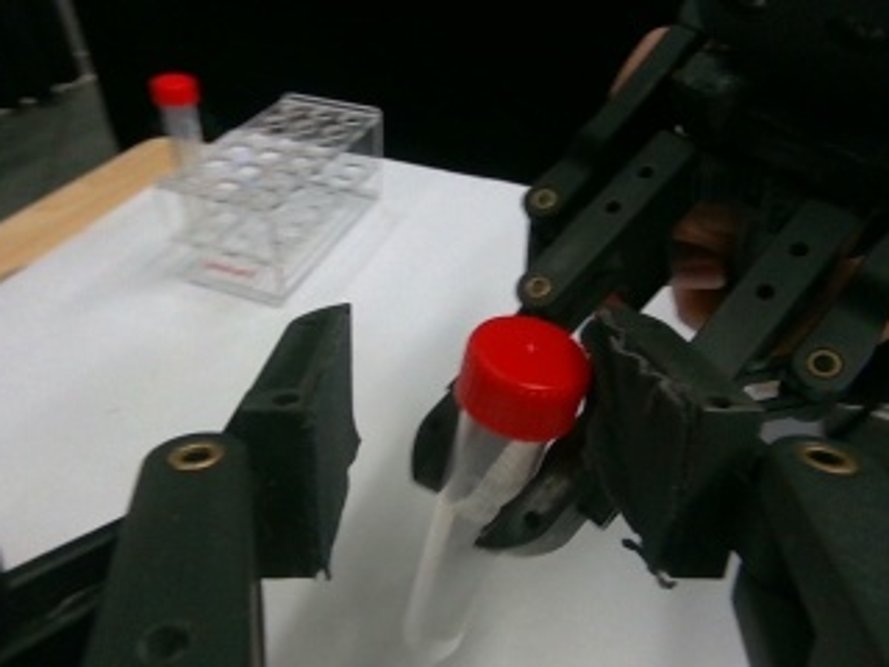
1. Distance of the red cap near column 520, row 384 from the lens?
The distance between the lens and the red cap near column 520, row 384 is 9.3 cm.
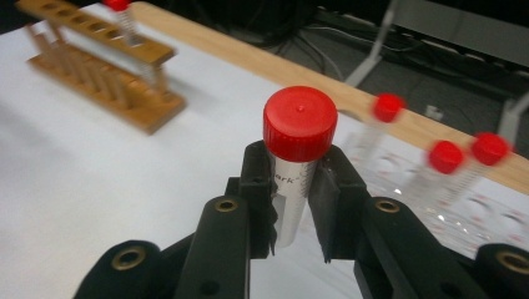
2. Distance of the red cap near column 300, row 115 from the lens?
The distance between the lens and the red cap near column 300, row 115 is 6.8 cm.
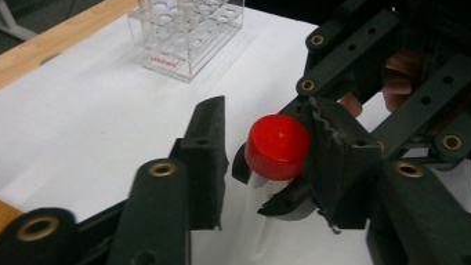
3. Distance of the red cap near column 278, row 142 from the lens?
The distance between the lens and the red cap near column 278, row 142 is 9.8 cm.
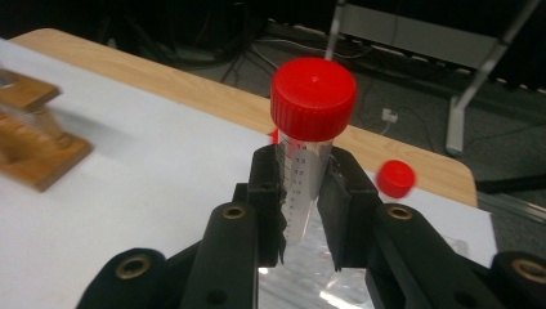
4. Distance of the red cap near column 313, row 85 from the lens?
The distance between the lens and the red cap near column 313, row 85 is 5.5 cm.
